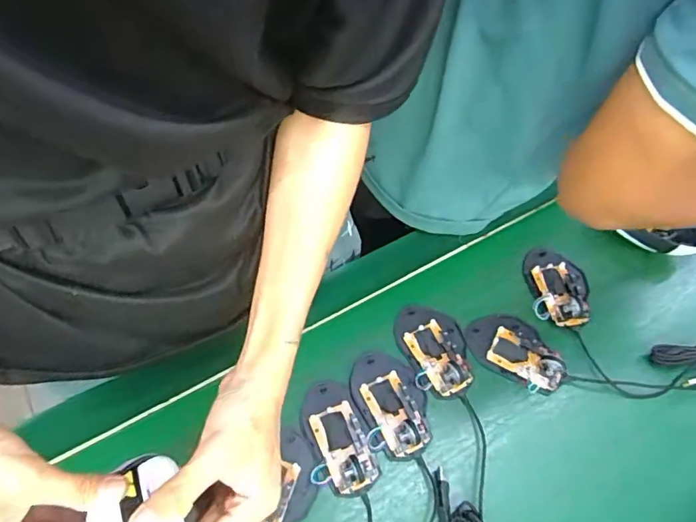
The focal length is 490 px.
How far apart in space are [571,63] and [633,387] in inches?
14.12

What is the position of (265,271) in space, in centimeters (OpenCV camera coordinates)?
(-6.2, 0.8, 37.0)

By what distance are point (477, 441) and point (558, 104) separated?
0.330 metres

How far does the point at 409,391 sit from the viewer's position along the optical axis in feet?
1.703

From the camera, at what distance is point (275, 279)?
36.4 cm

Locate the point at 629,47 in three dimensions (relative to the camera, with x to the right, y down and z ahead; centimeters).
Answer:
(19.3, -14.6, 33.9)

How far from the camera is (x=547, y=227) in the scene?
0.645 m

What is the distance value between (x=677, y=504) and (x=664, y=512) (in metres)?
0.017

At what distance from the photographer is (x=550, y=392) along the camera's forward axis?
53.3 centimetres

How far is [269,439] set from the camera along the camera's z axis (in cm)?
32.4

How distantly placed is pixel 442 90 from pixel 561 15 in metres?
0.133

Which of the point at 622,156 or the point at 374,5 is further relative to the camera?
the point at 622,156

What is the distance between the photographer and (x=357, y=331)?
21.93 inches

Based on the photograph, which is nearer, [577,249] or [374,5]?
[374,5]

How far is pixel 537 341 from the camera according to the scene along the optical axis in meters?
0.557

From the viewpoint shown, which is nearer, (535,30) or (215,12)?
(215,12)

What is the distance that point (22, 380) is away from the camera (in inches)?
15.75

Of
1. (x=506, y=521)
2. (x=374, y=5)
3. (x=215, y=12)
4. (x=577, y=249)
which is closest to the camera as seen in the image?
(x=215, y=12)

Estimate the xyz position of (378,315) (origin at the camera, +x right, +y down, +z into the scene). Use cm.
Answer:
(3.6, 6.3, 56.9)

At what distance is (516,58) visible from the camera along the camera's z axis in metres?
0.407

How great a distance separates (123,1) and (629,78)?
0.300m

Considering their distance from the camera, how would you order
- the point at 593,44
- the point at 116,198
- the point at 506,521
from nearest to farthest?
the point at 116,198, the point at 593,44, the point at 506,521

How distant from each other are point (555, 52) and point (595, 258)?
333 millimetres
